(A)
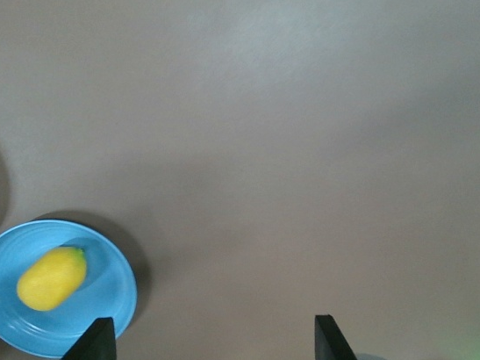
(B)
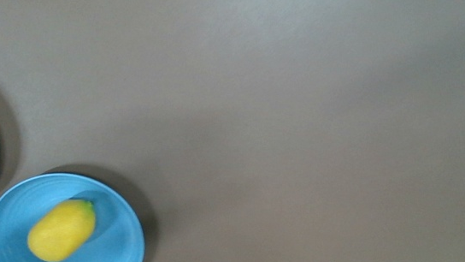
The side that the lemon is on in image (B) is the left.
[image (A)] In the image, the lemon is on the left.
